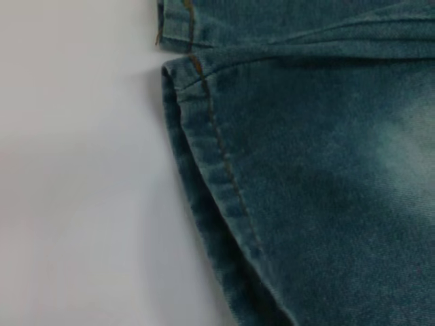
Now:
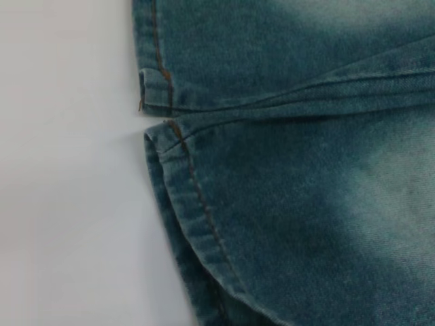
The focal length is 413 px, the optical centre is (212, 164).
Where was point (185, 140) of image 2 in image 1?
[206, 78]
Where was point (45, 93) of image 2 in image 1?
[52, 21]
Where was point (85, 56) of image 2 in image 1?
out of view
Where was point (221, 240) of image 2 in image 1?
[240, 191]
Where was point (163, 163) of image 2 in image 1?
[181, 102]
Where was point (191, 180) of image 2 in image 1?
[210, 124]
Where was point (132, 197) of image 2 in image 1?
[144, 141]
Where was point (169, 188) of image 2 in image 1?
[187, 130]
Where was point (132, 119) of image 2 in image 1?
[147, 55]
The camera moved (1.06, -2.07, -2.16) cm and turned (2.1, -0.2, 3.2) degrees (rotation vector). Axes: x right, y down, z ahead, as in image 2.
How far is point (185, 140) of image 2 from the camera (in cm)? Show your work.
Match in image 1: (206, 78)
Lens distortion: small
Corrected for the turn = (206, 78) rotated by (-2.1, 0.2, -3.2) degrees = (203, 94)
Disparity in y = 94 - 140 = -46 px
Pixels from centre = 94 - 164 = -70 px
Depth = (focal length * move down - pixels from centre * move ahead) / disparity = (413 * (-2.07) - (-70) * (-2.16)) / (-46) = (-854.91 - 151.2) / (-46) = -1006.11 / (-46) = 21.9 cm
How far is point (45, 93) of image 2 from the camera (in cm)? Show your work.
Match in image 1: (52, 21)
Lens distortion: small
Corrected for the turn = (52, 21) rotated by (-2.1, 0.2, -3.2) degrees = (48, 47)
Disparity in y = 47 - 93 = -46 px
Pixels from centre = 47 - 164 = -117 px
Depth = (focal length * move down - pixels from centre * move ahead) / disparity = (413 * (-2.07) - (-117) * (-2.16)) / (-46) = (-854.91 - 252.72) / (-46) = -1107.63 / (-46) = 24.1 cm
